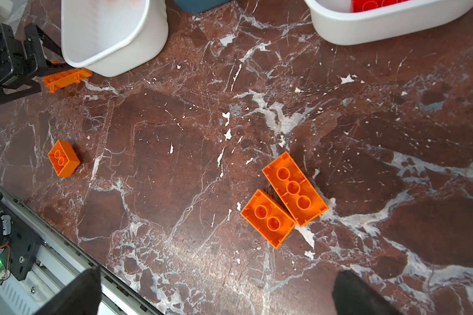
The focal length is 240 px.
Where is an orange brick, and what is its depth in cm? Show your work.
Position in the image: (303, 202)
Endpoints: (281, 198), (307, 180)
Size in the image = √((307 − 281)² + (198 − 180)²) = 32 px
Actual size ≈ 3.1 cm
Depth = focal length × actual size ÷ size in the image = 240 × 3.1 ÷ 32 = 23.2 cm
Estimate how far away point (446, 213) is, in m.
0.20
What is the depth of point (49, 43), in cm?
35.3
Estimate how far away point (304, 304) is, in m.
0.23
